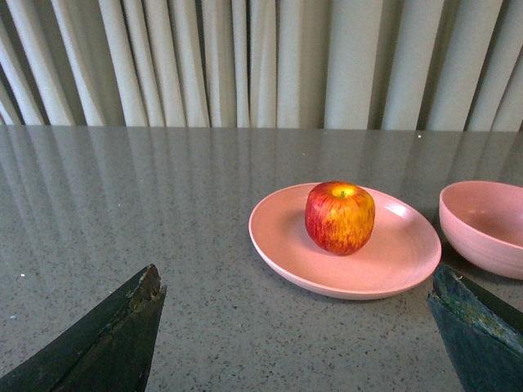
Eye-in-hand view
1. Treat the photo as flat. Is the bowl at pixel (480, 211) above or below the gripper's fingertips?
In the photo, the bowl at pixel (480, 211) is above the gripper's fingertips.
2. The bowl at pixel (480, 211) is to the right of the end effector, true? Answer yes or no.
yes
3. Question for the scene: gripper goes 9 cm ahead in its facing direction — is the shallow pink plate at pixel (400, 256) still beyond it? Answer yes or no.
yes
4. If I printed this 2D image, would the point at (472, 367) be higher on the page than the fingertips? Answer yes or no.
No.
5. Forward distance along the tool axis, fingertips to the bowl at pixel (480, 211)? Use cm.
Roughly 24 cm.
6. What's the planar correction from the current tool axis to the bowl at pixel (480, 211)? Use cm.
To line the gripper up with the bowl at pixel (480, 211) in its own frame, it should move 25 cm to the right and 13 cm down.
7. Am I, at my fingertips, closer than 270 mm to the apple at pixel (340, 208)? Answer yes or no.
yes
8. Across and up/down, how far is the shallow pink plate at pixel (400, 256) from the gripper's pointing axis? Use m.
Shift 0.13 m to the right and 0.15 m down.
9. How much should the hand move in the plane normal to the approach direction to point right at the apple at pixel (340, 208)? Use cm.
The sideways and vertical offset from the gripper's axis to the apple at pixel (340, 208) is 7 cm to the right and 9 cm down.
